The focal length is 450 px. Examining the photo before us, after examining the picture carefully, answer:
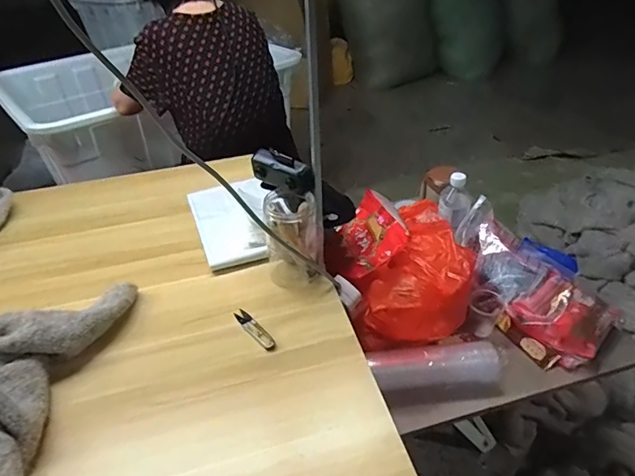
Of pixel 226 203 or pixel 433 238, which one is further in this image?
pixel 226 203

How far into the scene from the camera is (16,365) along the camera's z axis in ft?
1.95

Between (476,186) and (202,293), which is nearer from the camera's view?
(202,293)

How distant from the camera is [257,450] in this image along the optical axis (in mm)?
543

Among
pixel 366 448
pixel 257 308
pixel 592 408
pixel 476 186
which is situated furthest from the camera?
pixel 476 186

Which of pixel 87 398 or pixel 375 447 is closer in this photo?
pixel 375 447

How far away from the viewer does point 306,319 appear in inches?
27.86

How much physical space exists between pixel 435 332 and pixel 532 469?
2.097 feet

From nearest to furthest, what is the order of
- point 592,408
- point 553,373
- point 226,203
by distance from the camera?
1. point 553,373
2. point 226,203
3. point 592,408

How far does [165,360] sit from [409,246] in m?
0.46

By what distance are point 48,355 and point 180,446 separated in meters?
0.23

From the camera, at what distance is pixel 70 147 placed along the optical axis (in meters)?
1.32

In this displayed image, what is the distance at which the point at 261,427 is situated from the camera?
56.5 centimetres

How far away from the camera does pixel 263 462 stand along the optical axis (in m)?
0.53

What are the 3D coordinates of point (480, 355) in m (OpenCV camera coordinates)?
(0.280, 0.202, 0.771)

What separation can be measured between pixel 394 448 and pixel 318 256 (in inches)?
13.30

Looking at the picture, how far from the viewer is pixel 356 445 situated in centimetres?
53.8

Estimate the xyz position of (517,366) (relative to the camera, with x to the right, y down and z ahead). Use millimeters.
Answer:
(371, 238, 835)

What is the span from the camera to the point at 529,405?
1234 mm

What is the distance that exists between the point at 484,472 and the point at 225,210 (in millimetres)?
961

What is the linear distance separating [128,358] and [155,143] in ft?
3.26

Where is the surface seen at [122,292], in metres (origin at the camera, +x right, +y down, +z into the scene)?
(-0.308, 0.086, 0.716)

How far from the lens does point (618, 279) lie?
1.43 metres
